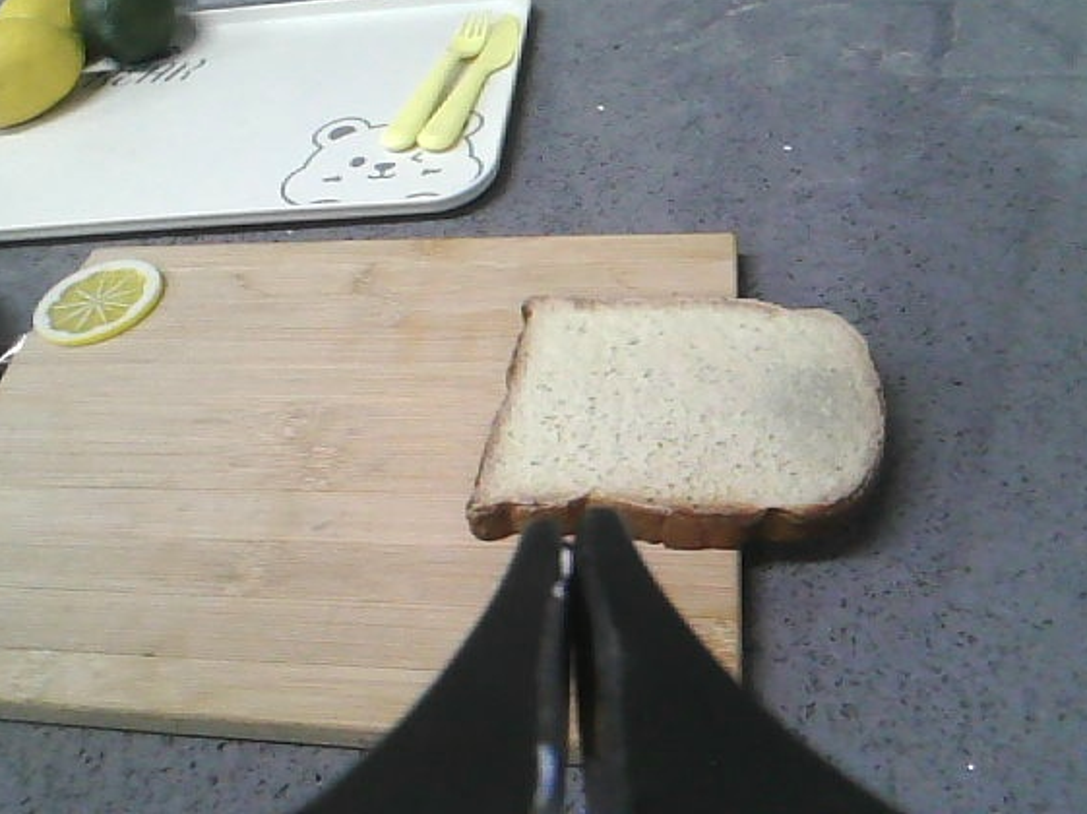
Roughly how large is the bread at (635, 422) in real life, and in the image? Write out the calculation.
True span ≈ 13.4 cm
Endpoints: (495, 421), (883, 425)
Apparent span = √((883 - 495)² + (425 - 421)²) = 388 px
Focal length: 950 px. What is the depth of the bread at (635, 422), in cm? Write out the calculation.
Distance from the camera = focal length · true span / apparent span = 950 · 13.4 / 388 = 32.8 cm
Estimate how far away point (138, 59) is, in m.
0.67
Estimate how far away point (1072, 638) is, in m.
0.29
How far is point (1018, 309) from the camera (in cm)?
39.8
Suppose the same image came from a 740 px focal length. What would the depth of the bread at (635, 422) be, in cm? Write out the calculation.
Distance from the camera = focal length · true span / apparent span = 740 · 13.4 / 388 = 25.6 cm
